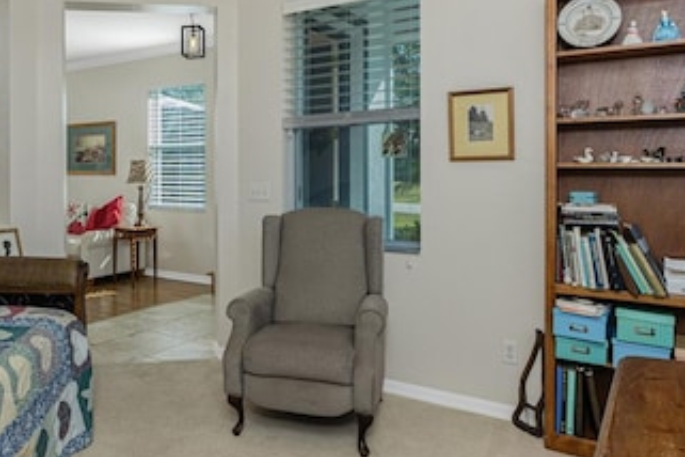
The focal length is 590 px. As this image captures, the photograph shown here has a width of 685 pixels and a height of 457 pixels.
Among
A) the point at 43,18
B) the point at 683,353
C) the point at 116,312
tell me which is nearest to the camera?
the point at 683,353

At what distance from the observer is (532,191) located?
314cm

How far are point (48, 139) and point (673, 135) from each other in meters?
3.28

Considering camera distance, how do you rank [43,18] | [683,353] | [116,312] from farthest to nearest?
[116,312] > [43,18] > [683,353]

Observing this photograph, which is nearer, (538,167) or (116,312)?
(538,167)

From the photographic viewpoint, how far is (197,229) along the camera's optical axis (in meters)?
6.46

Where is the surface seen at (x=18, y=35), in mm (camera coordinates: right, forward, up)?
(-1975, 3224, 1178)

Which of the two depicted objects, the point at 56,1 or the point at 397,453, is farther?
the point at 56,1

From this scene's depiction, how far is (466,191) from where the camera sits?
329cm

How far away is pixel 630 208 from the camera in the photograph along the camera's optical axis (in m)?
3.04

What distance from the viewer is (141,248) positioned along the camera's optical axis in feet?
21.9

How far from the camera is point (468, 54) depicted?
10.6 ft

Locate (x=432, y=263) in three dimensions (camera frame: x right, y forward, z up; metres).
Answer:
(0.44, 3.41, -0.17)

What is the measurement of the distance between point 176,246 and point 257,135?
3243 mm

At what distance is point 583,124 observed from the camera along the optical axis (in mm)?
2961

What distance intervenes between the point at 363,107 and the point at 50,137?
6.42 feet

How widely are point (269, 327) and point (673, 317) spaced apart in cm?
170

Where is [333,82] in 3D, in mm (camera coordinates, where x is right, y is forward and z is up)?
(-73, 3689, 915)

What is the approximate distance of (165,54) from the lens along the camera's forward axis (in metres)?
6.34

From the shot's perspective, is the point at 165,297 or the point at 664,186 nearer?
the point at 664,186

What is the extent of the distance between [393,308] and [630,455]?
2356mm

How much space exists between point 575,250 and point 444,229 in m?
0.67

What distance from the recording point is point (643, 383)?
1.58 m
